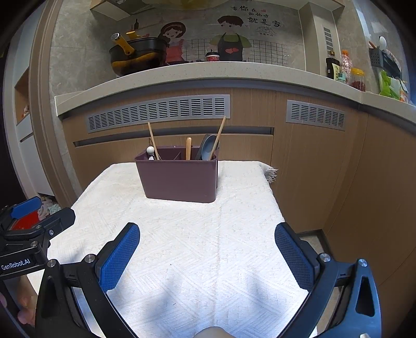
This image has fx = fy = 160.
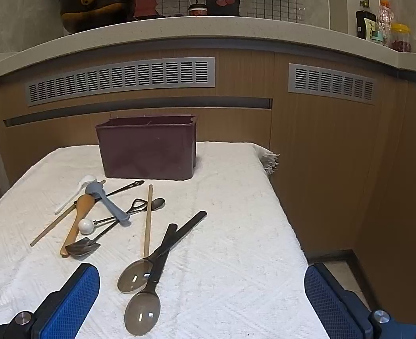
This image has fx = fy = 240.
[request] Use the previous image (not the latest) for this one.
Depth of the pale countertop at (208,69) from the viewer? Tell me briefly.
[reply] Looks like 40 centimeters.
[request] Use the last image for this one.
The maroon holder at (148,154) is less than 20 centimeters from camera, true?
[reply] no
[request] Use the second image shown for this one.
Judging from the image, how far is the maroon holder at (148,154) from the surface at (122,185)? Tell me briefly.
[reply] Around 8 centimeters, point to point.
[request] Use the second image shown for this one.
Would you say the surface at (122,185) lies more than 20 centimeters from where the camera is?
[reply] yes
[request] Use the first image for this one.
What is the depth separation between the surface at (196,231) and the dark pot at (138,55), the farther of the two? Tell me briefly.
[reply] Roughly 24 centimeters.
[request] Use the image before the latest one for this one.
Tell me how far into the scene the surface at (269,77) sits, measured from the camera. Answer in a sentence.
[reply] That's 39 centimeters.
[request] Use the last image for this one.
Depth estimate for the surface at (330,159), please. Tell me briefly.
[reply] Roughly 68 centimeters from the viewpoint.
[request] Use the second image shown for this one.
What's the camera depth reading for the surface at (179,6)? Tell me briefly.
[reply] 99 centimeters, roughly.
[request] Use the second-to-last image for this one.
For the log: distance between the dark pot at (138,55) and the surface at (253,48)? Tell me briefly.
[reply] About 73 centimeters, straight-line.
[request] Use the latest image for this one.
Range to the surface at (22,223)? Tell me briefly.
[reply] 31 centimeters or so.
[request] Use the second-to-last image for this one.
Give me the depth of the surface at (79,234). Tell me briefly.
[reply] Close to 26 centimeters.
